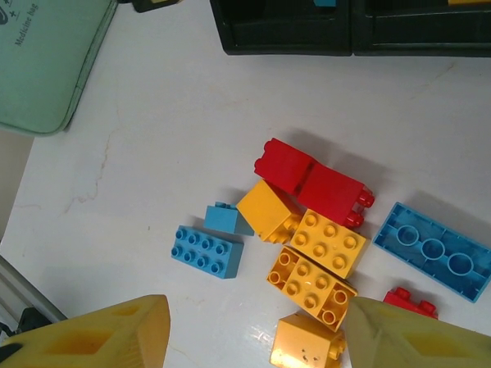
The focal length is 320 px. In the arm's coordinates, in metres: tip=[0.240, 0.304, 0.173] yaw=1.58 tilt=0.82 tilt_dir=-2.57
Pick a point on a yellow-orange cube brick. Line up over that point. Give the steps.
Yellow-orange cube brick: pixel (306, 348)
Going straight down, the gripper lands at: (367, 283)
Error right in the picture: about -0.035 m
Error up in the picture: about -0.042 m
Picture right, in the arm's axes = (cos(yaw), sin(yaw)) = (cos(1.58), sin(1.58)) = (-0.009, 1.000)
Picture up, in the arm's axes = (-sin(yaw), cos(yaw)) = (-1.000, -0.009)
Move = error right * picture right + error up * picture up = -0.035 * (-0.009, 1.000) + (-0.042) * (-1.000, -0.009) = (0.042, -0.035) m
New position = tip + move = (0.240, 0.304) + (0.042, -0.035) = (0.282, 0.269) m
Distance to move = sqrt(0.042^2 + (-0.035)^2) = 0.055 m
Lined up to begin with (within 0.02 m)? 0.055 >= 0.02, so no
